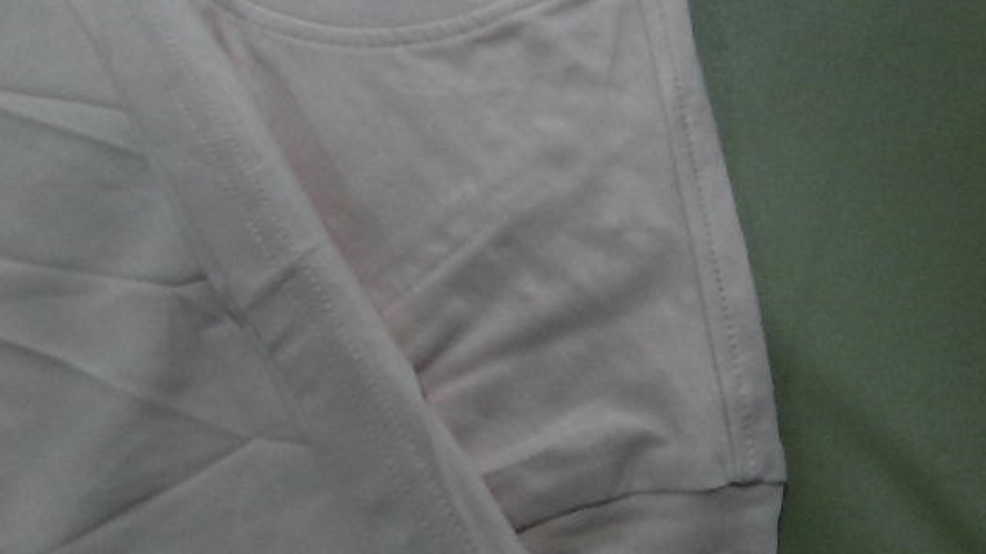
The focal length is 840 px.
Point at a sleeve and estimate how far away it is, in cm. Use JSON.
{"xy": [580, 339], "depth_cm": 19.1}
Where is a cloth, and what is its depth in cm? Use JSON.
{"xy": [348, 348], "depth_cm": 19.4}
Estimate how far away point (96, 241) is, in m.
0.21
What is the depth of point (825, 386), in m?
0.18
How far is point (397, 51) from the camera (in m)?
0.21
